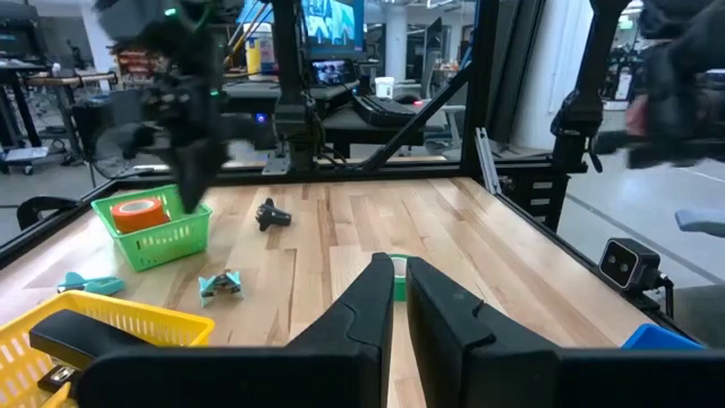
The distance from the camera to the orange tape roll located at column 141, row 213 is 46.3 cm.
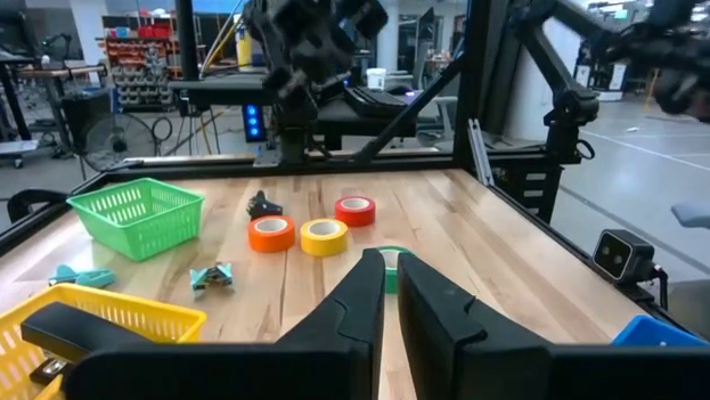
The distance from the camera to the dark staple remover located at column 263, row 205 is 55.7 cm.
